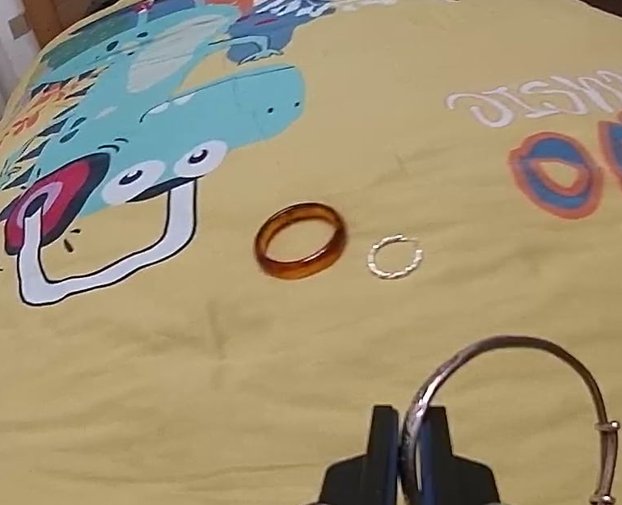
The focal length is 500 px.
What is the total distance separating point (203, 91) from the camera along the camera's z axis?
29.52 inches

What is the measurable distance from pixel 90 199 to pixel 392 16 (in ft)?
2.00

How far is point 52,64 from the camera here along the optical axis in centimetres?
124.2

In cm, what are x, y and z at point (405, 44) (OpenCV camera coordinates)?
(13.3, -32.0, 70.5)

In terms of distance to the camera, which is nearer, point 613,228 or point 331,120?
point 613,228

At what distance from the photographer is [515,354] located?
0.907 ft

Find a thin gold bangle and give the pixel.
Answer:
(579, 385)

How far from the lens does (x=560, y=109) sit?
0.46 metres

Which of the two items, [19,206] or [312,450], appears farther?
[19,206]

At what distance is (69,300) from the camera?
44.1 centimetres

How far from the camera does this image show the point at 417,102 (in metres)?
0.54

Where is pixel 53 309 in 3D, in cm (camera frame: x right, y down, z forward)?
(-25.7, 5.0, 44.3)

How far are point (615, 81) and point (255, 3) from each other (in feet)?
3.06

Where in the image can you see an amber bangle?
(302, 241)

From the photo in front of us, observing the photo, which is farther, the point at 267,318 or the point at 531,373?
the point at 267,318

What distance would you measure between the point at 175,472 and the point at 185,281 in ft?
0.55

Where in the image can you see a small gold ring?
(395, 257)

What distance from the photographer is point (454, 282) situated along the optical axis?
330mm

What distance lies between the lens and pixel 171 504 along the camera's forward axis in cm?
27.0

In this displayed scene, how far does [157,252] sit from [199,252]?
4.8 cm
